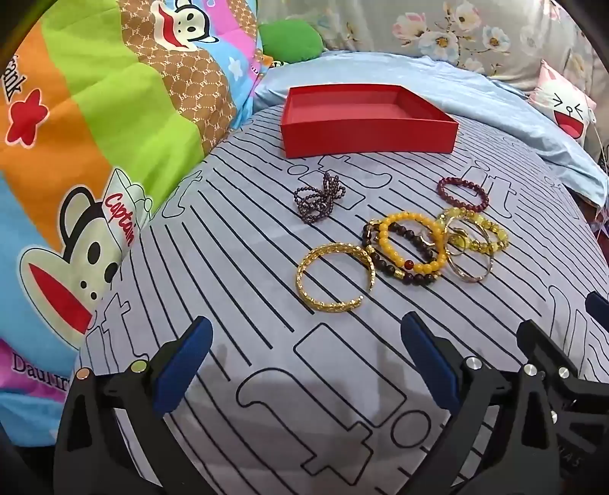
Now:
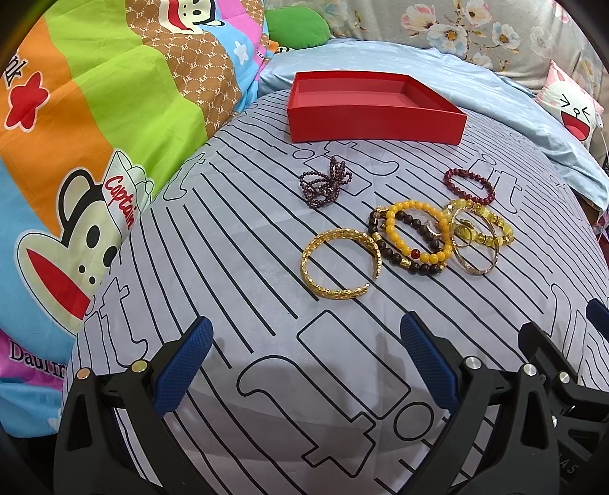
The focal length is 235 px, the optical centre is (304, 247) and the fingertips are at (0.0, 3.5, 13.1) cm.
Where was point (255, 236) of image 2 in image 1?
[252, 252]
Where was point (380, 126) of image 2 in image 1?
[373, 138]
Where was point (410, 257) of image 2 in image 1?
[404, 268]
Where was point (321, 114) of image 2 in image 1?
[314, 129]
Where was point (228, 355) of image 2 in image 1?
[227, 369]
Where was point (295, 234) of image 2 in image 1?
[290, 249]
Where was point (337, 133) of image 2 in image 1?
[330, 147]
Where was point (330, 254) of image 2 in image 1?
[325, 268]
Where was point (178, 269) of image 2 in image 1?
[178, 285]
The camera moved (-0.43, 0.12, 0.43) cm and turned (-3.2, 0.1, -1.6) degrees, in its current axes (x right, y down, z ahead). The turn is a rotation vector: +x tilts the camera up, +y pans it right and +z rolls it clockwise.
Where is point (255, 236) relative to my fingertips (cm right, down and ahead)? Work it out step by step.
In image 1: (252, 252)
Lens distortion: small
Without the rotation = (252, 252) rotated by (3.2, -0.1, 1.6) degrees = (252, 237)
Parallax in x = 252 - 255 = -3 px, too small to triangulate
Depth by eye ≈ 19.4 cm
Right of the camera = (x - centre x) · depth / focal length = (255 - 304) · 19.4 / 235 = -4.0 cm
Down from the camera = (y - centre y) · depth / focal length = (236 - 247) · 19.4 / 235 = -0.9 cm
From the fingertips = (right, down, depth) - fingertips = (-4.0, -0.9, 19.4) - (0.0, 3.5, 13.1) = (-4.0, -4.4, 6.3) cm
Between the fingers? no
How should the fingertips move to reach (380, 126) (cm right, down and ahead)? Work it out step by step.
In image 1: (373, 138)
Lens distortion: too large to triangulate
Depth by eye ≈ 25.1 cm
Right of the camera ≈ 9.5 cm
Down from the camera ≈ -15.0 cm
From the fingertips = (right, down, depth) - fingertips = (9.5, -15.0, 25.1) - (0.0, 3.5, 13.1) = (9.5, -18.5, 12.0) cm
Between the fingers? no
